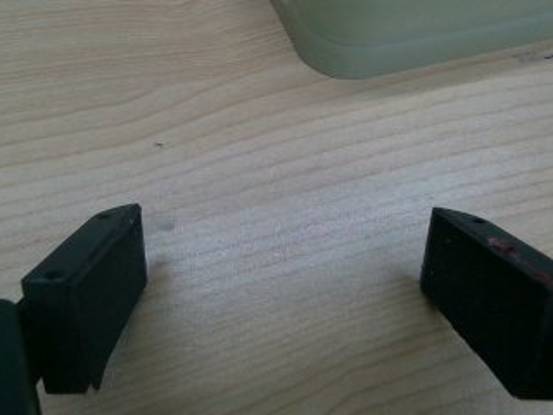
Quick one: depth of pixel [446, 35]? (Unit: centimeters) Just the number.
13.9
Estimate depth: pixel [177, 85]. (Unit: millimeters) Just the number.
135
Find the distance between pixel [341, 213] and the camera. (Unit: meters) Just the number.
0.114
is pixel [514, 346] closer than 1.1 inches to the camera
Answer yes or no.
No.
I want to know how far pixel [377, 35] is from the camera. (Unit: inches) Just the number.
5.1
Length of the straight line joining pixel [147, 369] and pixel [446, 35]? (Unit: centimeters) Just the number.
14.6
